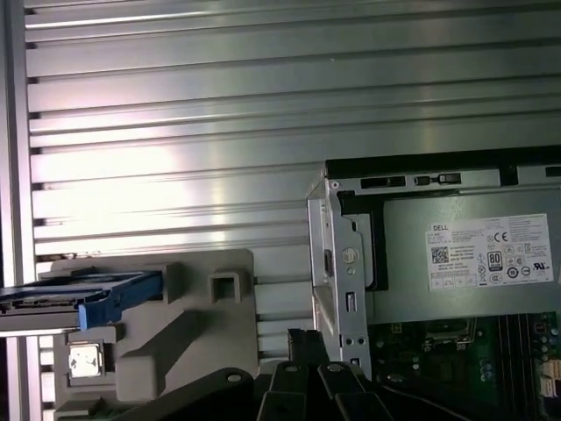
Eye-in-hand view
range delta the surface at column 451, row 90 minus the surface at column 152, row 279 (inches):
2.6
farther from lens, the surface at column 472, row 198 or the surface at column 48, row 58:
surface at column 48, row 58
line length the surface at column 513, row 87 to the surface at column 451, row 90 (inches):
2.7
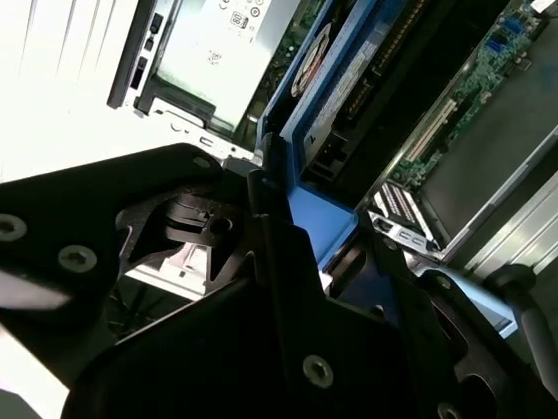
range delta the surface at column 430, row 229 minus the surface at column 401, row 322 (inches):
14.1
farther from lens, the surface at column 442, row 233 or the surface at column 73, row 129:
surface at column 73, row 129
line length the surface at column 73, row 129 to the surface at column 160, row 158 (inches):
18.7
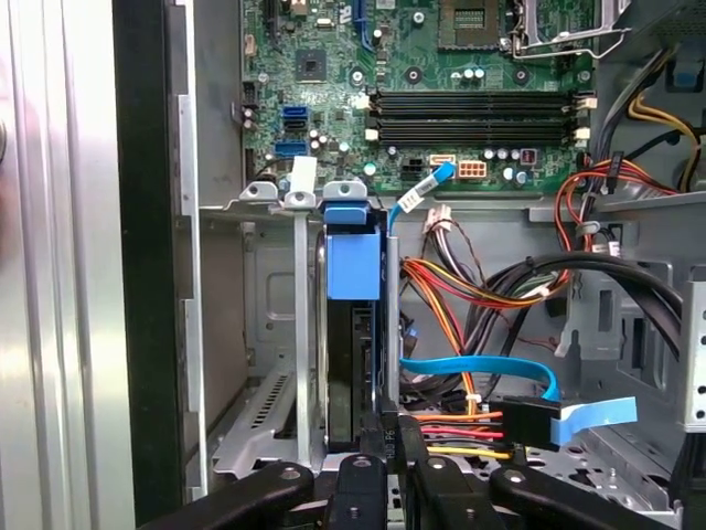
range delta the surface at column 654, row 88 minus the surface at column 367, row 402 (inches):
5.0
farther from lens, the surface at column 308, row 46 or the surface at column 166, row 400:
surface at column 308, row 46
line length the surface at column 170, row 327 to the surface at column 367, row 402 (inches):
3.3
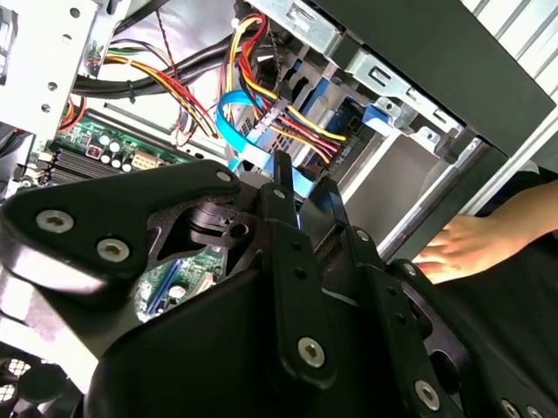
farther from lens, the surface at column 26, row 306 or the surface at column 290, row 261:
surface at column 290, row 261
line length the surface at column 69, row 217 to the surface at column 26, row 306 (inches):
0.7
